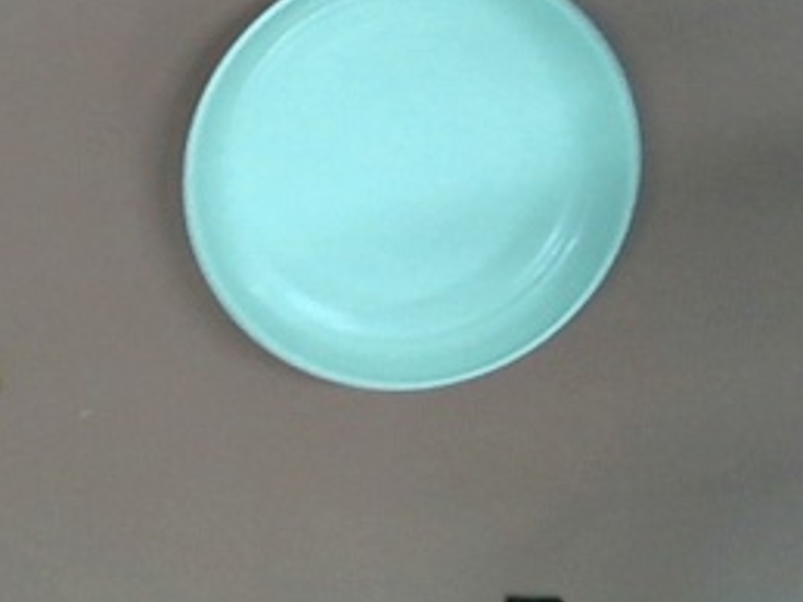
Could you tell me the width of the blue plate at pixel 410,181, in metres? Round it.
0.20 metres
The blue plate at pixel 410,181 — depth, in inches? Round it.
21 inches
